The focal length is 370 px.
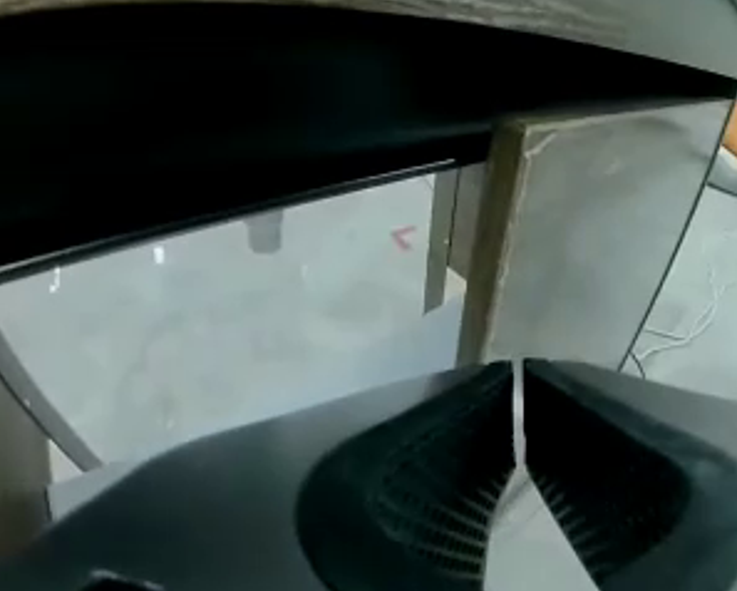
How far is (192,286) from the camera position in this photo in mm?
1058

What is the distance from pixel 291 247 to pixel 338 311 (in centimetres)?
31.6

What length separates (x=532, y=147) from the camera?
104 millimetres

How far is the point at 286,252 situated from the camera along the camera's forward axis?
1176 millimetres

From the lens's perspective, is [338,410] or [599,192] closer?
[338,410]

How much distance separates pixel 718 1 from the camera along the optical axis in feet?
0.320

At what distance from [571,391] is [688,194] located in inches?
11.92

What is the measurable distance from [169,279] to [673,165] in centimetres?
116.2

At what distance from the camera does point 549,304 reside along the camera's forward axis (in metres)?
0.156

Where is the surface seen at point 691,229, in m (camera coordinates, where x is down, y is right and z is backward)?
(-0.202, 1.350, -1.199)

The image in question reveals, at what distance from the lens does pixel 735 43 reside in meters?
0.146

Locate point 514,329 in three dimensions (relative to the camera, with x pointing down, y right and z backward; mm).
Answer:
(16, 58, -150)

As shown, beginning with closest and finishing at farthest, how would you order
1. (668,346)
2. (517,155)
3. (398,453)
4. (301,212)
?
(398,453), (517,155), (668,346), (301,212)

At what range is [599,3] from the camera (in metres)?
0.066

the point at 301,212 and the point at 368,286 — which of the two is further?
the point at 301,212

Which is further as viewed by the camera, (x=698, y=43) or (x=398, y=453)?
(x=698, y=43)

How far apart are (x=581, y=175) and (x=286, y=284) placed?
3.283 feet

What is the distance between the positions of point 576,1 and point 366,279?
1.021m

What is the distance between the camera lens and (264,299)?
1030 millimetres

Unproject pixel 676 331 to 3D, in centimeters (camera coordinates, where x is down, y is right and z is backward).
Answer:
(15.8, 81.4, -82.9)

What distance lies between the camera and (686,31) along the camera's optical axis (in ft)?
0.319

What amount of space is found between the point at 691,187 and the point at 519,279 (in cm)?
26.4

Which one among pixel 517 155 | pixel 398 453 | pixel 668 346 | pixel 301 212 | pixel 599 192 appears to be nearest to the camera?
pixel 398 453
